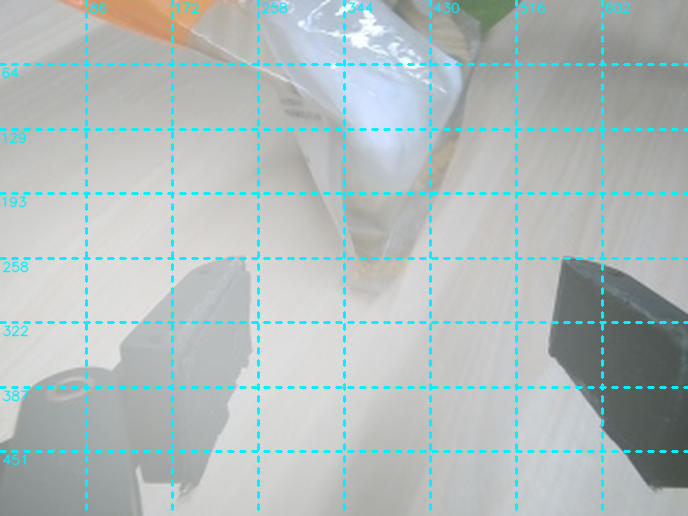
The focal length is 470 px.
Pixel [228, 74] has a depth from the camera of 9 in.
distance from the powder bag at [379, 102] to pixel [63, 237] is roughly 5 in
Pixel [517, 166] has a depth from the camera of 8 in.
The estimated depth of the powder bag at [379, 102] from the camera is 5 in.
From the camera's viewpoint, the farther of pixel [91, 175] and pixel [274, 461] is pixel [91, 175].
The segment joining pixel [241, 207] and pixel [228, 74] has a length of 3 in.
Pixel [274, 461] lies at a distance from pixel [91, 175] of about 5 in.
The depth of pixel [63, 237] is 7 in.
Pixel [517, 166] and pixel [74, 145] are 7 in apart.
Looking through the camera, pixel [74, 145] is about 8 in away.
